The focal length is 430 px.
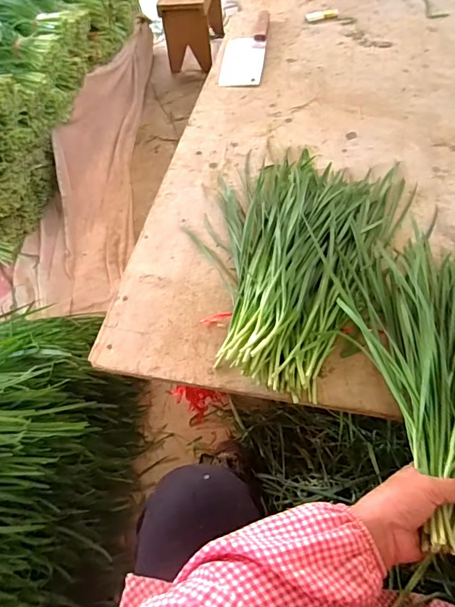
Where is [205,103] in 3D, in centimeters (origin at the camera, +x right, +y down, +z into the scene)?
(-4.5, -40.4, 88.3)

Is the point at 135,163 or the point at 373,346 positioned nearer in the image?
the point at 373,346

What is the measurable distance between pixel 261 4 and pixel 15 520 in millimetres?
1253

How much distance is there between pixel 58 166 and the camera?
1254mm

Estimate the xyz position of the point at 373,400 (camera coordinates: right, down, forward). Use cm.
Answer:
(17.1, 11.4, 50.8)

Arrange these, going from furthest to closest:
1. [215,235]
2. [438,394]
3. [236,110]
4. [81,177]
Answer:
[81,177] > [236,110] > [215,235] > [438,394]

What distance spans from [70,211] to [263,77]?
0.666 meters

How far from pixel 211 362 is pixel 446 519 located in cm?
30.0

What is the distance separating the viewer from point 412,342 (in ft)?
1.679

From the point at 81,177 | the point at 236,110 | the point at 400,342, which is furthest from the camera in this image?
the point at 81,177

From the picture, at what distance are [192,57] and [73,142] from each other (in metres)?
0.634

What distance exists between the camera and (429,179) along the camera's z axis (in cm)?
71.6

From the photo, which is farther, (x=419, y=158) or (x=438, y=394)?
(x=419, y=158)

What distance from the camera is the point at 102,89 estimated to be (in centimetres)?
141.2

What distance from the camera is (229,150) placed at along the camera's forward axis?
0.795m

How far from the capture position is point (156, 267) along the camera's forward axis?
64.7cm

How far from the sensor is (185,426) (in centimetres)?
89.3

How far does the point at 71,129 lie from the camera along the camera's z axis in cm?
130.6

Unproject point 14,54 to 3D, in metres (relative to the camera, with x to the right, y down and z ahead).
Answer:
(-0.558, -0.650, 1.132)

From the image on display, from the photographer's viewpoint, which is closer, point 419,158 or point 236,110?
point 419,158

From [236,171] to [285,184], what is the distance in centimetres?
10.0

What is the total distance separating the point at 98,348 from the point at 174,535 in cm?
27.4

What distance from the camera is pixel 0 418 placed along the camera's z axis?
596 millimetres
